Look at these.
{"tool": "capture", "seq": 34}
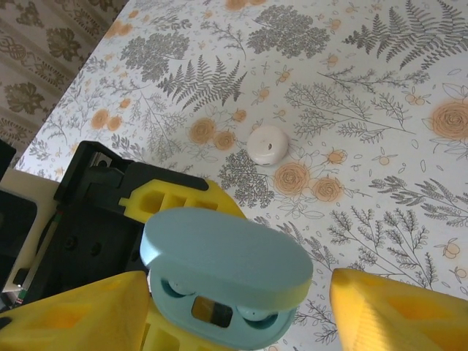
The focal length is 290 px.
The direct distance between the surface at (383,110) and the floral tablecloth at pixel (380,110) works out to 0.1 inches.
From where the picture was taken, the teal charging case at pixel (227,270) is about 3.2 inches away.
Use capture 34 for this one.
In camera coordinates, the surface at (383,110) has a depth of 12.3 inches.
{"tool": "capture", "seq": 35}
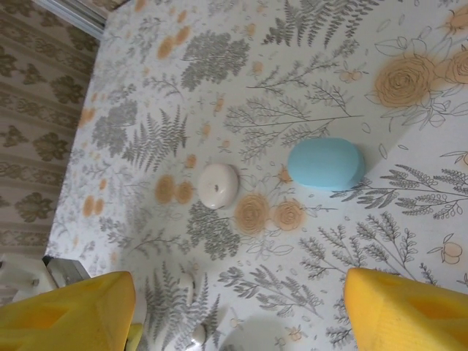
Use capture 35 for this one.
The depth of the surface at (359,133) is 9.2 inches.
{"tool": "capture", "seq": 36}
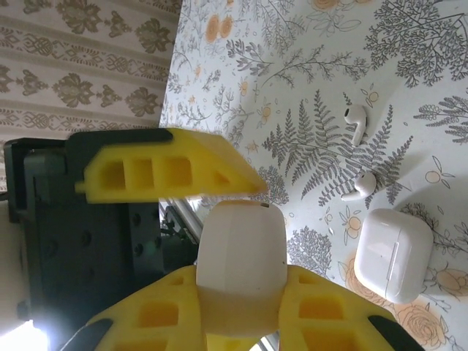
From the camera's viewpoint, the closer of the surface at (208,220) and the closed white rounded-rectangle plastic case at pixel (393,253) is the surface at (208,220).
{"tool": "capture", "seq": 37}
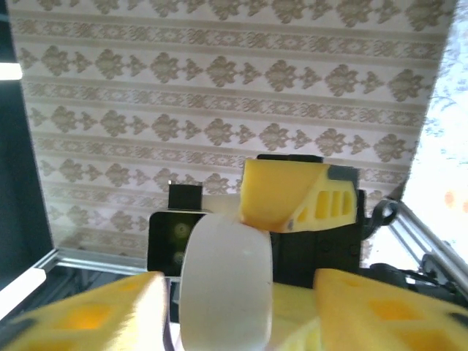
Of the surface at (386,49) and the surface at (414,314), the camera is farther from the surface at (386,49).
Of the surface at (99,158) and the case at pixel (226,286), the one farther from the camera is the surface at (99,158).
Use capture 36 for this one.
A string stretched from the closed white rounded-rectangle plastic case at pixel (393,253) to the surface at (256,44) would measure 10.7 inches.
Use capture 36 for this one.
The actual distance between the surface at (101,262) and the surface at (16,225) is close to 1.4 inches.
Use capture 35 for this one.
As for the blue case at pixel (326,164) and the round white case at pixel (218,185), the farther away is the round white case.
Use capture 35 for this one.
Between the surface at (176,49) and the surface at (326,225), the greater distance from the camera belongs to the surface at (176,49).
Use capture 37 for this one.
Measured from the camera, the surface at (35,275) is 30.9 inches away.
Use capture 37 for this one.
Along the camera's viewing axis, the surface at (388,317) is 2.8 inches out.
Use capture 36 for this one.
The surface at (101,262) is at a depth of 4.9 inches.
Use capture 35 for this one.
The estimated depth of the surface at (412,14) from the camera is 9.0 inches.
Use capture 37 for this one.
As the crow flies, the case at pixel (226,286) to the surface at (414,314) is 1.8 inches.
